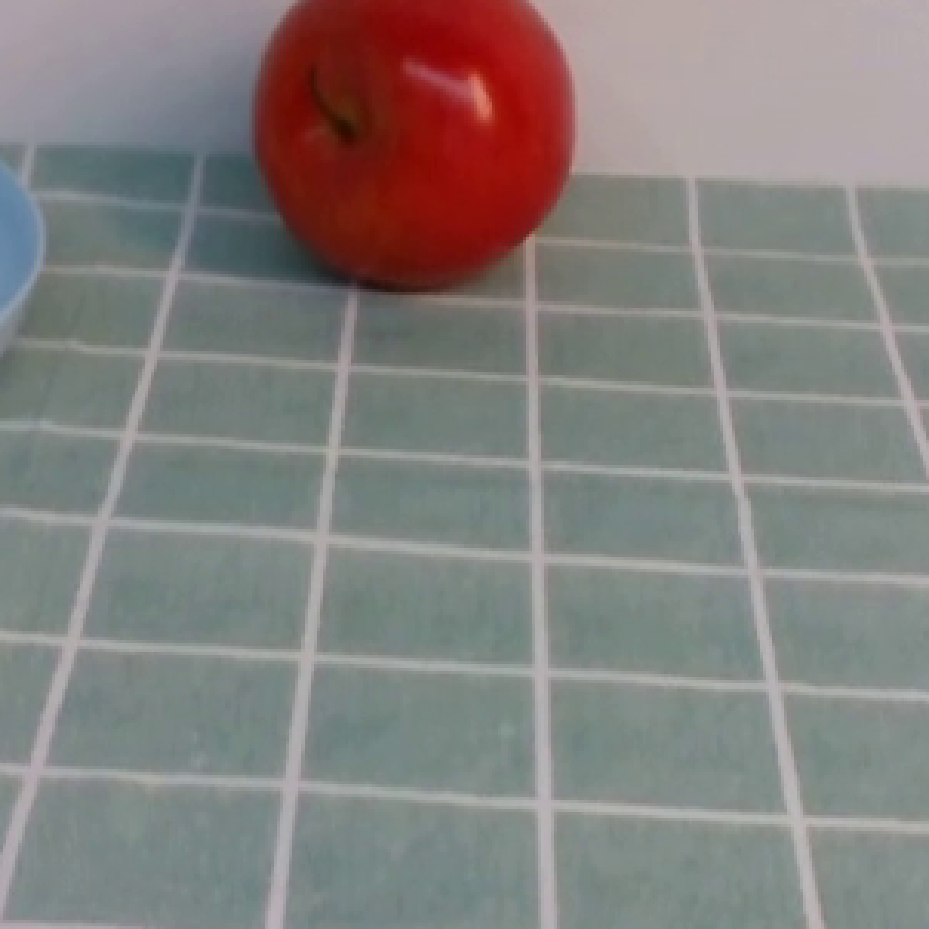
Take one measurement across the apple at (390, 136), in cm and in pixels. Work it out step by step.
Actual size ≈ 7.6 cm
Opposite edges: (256, 136), (573, 136)
Size in the image = 573 - 256 = 317 px
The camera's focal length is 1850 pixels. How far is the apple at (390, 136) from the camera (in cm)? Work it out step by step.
Distance from the camera = focal length * actual size / size in the image = 1850 * 7.6 / 317 = 44.4 cm
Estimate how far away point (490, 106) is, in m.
0.427
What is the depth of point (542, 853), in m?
0.328
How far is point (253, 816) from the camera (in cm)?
32.8
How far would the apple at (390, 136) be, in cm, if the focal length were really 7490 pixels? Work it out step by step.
Distance from the camera = focal length * actual size / size in the image = 7490 * 7.6 / 317 = 179.6 cm
